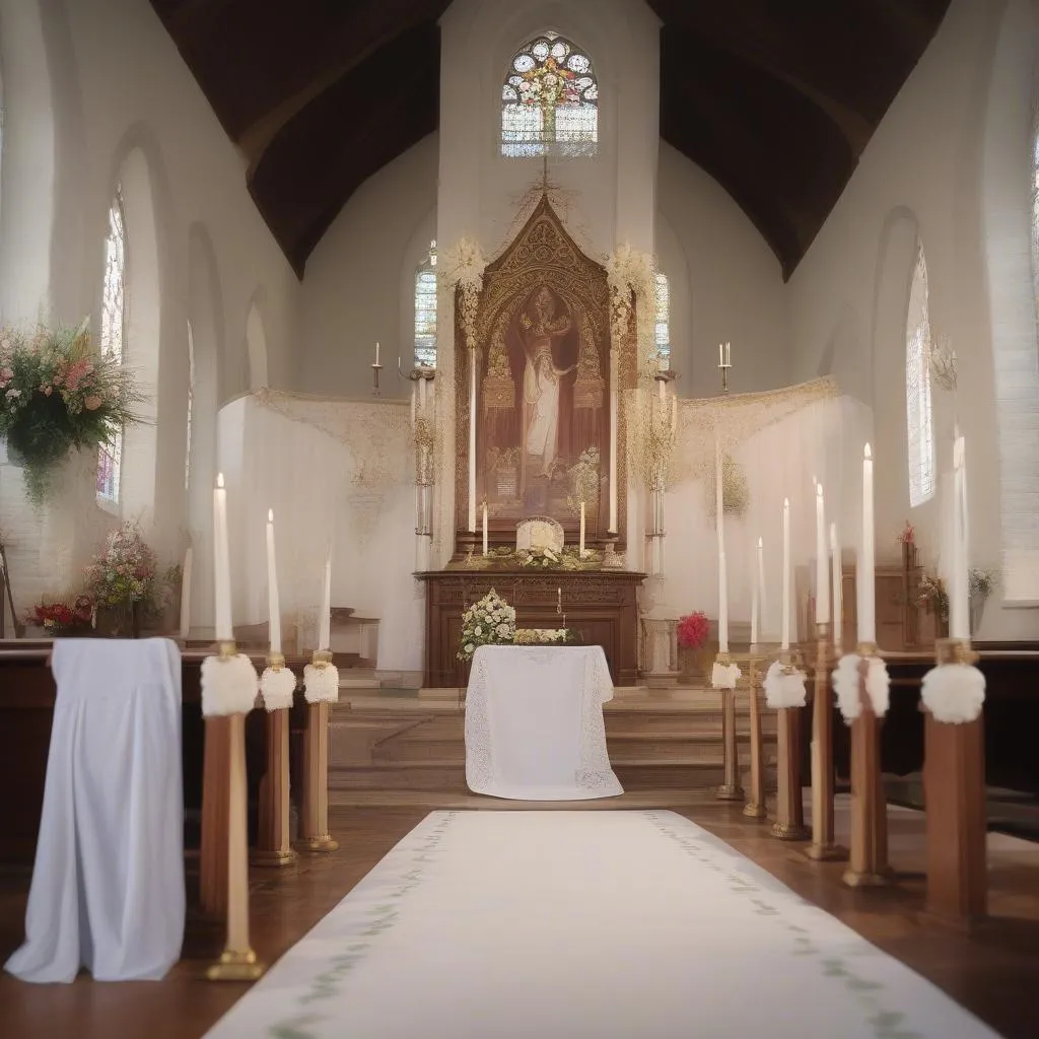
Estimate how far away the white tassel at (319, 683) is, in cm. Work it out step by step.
Edges: (322, 662), (322, 703)
True span ≈ 18.2 cm
Span in the image = 703 - 662 = 41 px
Focal length ≈ 1200 px
Depth = focal length × true span / span in the image = 1200 × 18.2 / 41 = 532.7 cm
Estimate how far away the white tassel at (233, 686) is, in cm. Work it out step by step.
Edges: (230, 654), (230, 717)
True span ≈ 17.4 cm
Span in the image = 717 - 654 = 63 px
Depth = focal length × true span / span in the image = 1200 × 17.4 / 63 = 331.4 cm
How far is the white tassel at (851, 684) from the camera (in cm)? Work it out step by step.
Edges: (850, 653), (850, 725)
True span ≈ 26.9 cm
Span in the image = 725 - 653 = 72 px
Depth = focal length × true span / span in the image = 1200 × 26.9 / 72 = 448.3 cm
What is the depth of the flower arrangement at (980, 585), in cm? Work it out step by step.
Edges: (983, 569), (983, 599)
True span ≈ 24.4 cm
Span in the image = 599 - 569 = 30 px
Depth = focal length × true span / span in the image = 1200 × 24.4 / 30 = 976.0 cm
